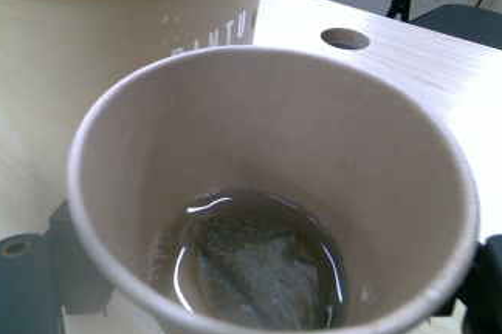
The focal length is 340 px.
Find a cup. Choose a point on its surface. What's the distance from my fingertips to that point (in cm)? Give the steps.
Where the fingertips would meet: pixel (239, 175), depth ≈ 11.2 cm
Cup: pixel (265, 119), depth ≈ 11.8 cm
Ahead = object depth - fingertip depth = 11.8 - 11.2 = 0.6 cm
Right of the fingertips ≈ 1.0 cm
Down from the fingertips ≈ -1.9 cm
Total distance = √(ahead² + right² + down²) = √(0.6² + 1.0² + (-1.9)²) = 2.2 cm
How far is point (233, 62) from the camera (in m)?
0.097
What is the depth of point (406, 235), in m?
0.080
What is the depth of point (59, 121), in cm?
14.1
